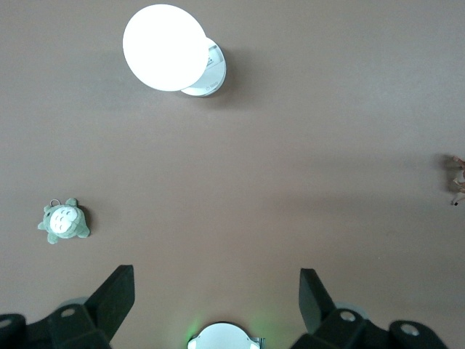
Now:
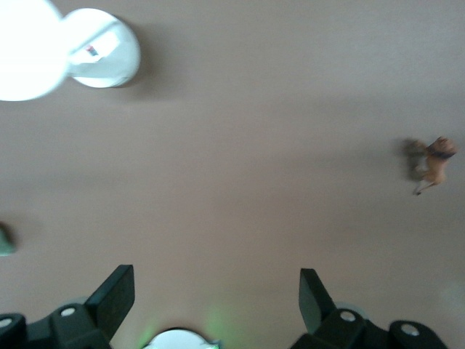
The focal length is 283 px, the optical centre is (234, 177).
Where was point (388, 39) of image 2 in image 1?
[430, 71]
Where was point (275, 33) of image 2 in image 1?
[338, 62]
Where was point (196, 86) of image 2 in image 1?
[269, 100]
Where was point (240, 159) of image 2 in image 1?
[299, 163]
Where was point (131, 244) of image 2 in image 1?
[194, 235]
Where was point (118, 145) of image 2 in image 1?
[197, 144]
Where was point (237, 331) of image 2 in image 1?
[280, 329]
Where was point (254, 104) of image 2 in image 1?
[316, 117]
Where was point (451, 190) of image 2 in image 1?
out of view
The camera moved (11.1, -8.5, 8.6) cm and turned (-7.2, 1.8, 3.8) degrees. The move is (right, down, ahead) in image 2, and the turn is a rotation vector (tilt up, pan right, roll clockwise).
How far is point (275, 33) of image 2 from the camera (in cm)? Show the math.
Same point in image 1: (338, 62)
Lens distortion: small
Corrected for the turn = (338, 62) rotated by (7.2, -1.8, -3.8) degrees = (325, 13)
Disparity in x = 325 - 275 = 50 px
Pixels from centre = 325 - 234 = 91 px
Depth = (focal length * move right - pixels from centre * move ahead) / disparity = (283 * 11.1 - 91 * 8.6) / 50 = (3141.3 - 782.6) / 50 = 2358.7 / 50 = 47.2 cm
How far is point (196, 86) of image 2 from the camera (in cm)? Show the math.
Same point in image 1: (269, 100)
Lens distortion: small
Corrected for the turn = (269, 100) rotated by (7.2, -1.8, -3.8) degrees = (255, 59)
Disparity in x = 255 - 196 = 59 px
Pixels from centre = 255 - 234 = 21 px
Depth = (focal length * move right - pixels from centre * move ahead) / disparity = (283 * 11.1 - 21 * 8.6) / 59 = (3141.3 - 180.6) / 59 = 2960.7 / 59 = 50.2 cm
